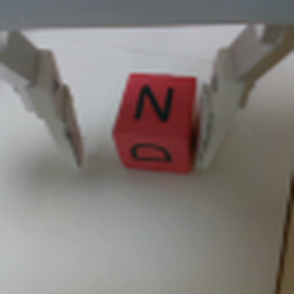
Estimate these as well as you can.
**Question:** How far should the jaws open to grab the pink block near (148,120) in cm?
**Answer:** Roughly 3.2 centimetres.

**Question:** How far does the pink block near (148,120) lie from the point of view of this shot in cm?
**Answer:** Roughly 16.0 centimetres.

